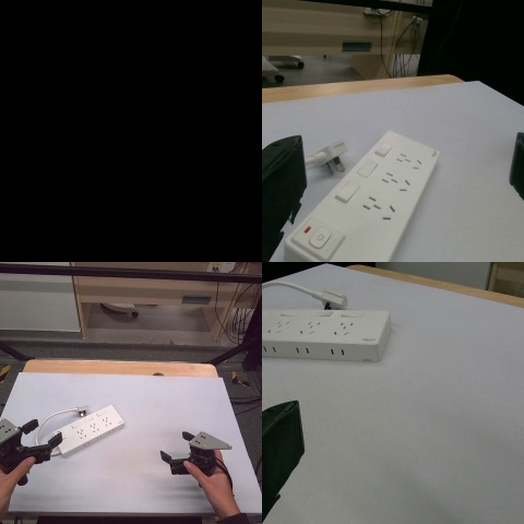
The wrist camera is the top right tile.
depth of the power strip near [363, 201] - 24.5 cm
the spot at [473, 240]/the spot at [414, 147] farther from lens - the spot at [414, 147]
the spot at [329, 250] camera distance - 19.6 cm
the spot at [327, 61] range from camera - 222.9 cm
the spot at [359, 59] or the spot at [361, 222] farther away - the spot at [359, 59]
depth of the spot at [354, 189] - 25.3 cm
